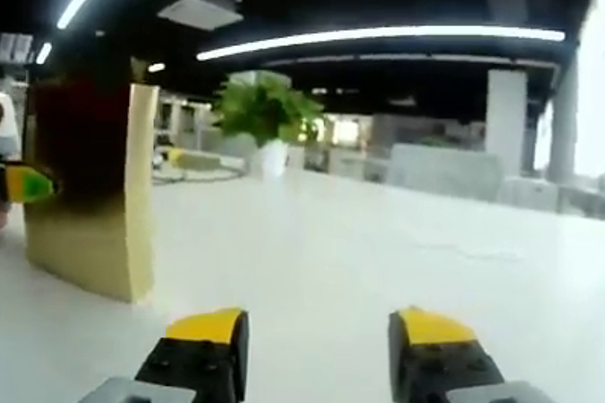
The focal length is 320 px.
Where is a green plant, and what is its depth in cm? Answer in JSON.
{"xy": [265, 110], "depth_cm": 93.1}
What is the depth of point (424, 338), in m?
0.09
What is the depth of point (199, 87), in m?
5.36
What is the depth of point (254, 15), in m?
4.16
